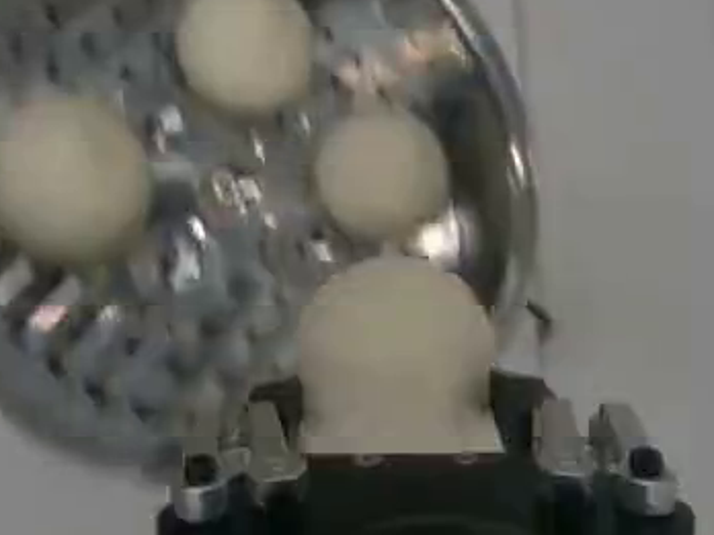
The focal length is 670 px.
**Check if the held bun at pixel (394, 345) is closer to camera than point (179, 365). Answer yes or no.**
Yes

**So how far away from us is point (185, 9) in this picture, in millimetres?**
340 mm

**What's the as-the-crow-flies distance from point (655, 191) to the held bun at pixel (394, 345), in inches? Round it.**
15 in

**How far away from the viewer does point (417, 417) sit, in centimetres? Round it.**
18 cm

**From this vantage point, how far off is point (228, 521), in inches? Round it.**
5 in

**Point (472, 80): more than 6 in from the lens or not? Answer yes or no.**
Yes

